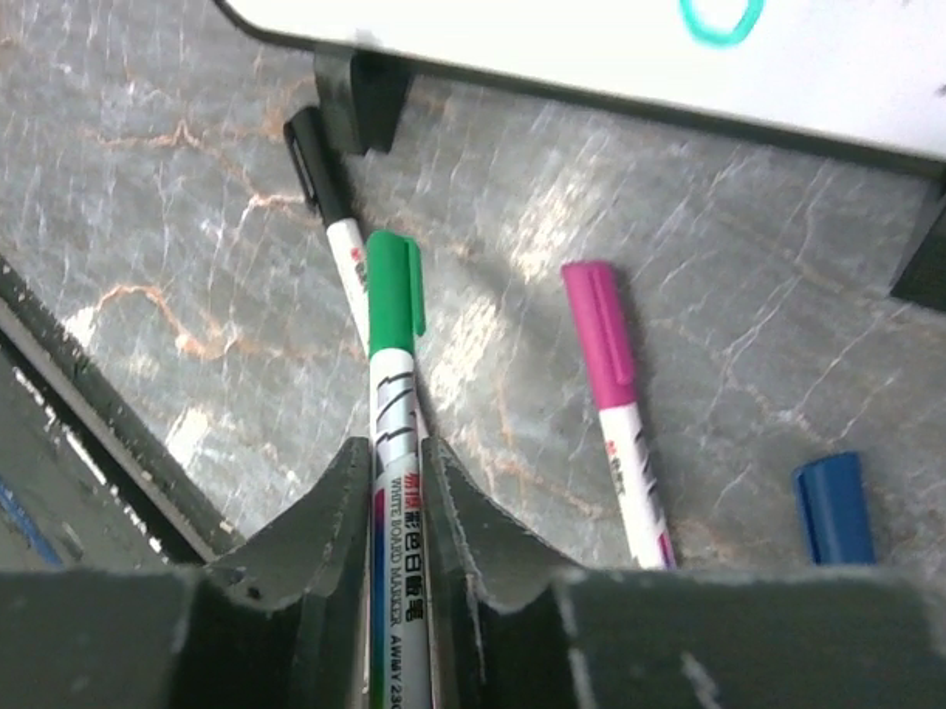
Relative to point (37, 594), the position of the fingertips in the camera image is higher.
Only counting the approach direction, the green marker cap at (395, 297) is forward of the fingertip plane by 2.8 cm.
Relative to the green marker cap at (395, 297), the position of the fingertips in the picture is lower.
